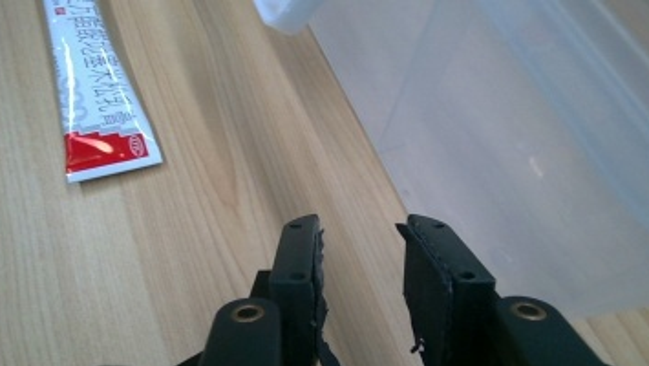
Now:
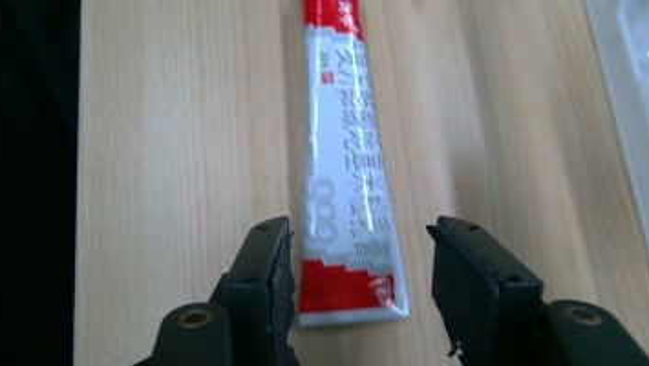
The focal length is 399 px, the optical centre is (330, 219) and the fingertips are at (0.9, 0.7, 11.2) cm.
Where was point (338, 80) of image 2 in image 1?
[69, 12]
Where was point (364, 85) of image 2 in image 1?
[92, 12]
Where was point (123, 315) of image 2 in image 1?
out of view
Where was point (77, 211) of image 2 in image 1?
out of view
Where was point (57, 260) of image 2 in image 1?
out of view
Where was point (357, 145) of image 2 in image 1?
[92, 51]
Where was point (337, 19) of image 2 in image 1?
out of view
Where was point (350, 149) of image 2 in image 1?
[86, 54]
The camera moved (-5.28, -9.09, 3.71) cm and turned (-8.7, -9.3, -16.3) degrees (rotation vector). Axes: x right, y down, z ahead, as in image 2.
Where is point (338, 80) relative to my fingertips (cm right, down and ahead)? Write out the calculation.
In image 1: (69, 12)
Lens distortion: small
With the camera's turn undone = (69, 12) rotated by (8.7, 9.3, 16.3) degrees = (207, -111)
Disparity in y = -111 - 80 = -191 px
Pixels from centre = -111 - 219 = -330 px
Depth = (focal length * move down - pixels from centre * move ahead) / disparity = (399 * (-9.09) - (-330) * 3.71) / (-191) = (-3626.91 - (-1224.3)) / (-191) = -2402.61 / (-191) = 12.6 cm
Right of the camera = (x - centre x) * depth / focal length = (338 - 330) * 12.6 / 399 = 0.3 cm
Down from the camera = (y - centre y) * depth / focal length = (80 - 219) * 12.6 / 399 = -4.4 cm
From the fingertips = (right, down, depth) - fingertips = (0.3, -4.4, 12.6) - (0.9, 0.7, 11.2) = (-0.6, -5.1, 1.4) cm
Would the fingertips close on that exact spot? no
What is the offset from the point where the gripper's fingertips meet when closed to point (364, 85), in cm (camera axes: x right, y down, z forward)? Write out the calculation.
In image 1: (92, 12)
Lens distortion: small
With the camera's turn undone = (92, 12) rotated by (8.7, 9.3, 16.3) degrees = (228, -107)
Disparity in y = -107 - 85 = -192 px
Pixels from centre = -107 - 219 = -326 px
Depth = (focal length * move down - pixels from centre * move ahead) / disparity = (399 * (-9.09) - (-326) * 3.71) / (-192) = (-3626.91 - (-1209.46)) / (-192) = -2417.45 / (-192) = 12.6 cm
Right of the camera = (x - centre x) * depth / focal length = (364 - 330) * 12.6 / 399 = 1.1 cm
Down from the camera = (y - centre y) * depth / focal length = (85 - 219) * 12.6 / 399 = -4.2 cm
From the fingertips = (right, down, depth) - fingertips = (1.1, -4.2, 12.6) - (0.9, 0.7, 11.2) = (0.2, -4.9, 1.4) cm
Would the fingertips close on that exact spot? no
